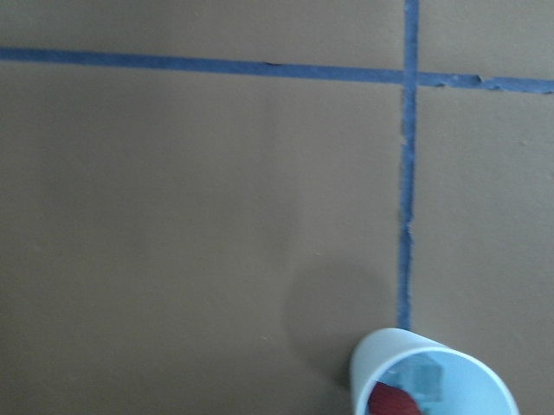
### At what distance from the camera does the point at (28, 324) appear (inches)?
11.2

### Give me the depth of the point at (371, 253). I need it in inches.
11.0

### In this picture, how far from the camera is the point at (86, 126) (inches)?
11.4

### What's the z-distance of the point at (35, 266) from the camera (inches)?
11.3

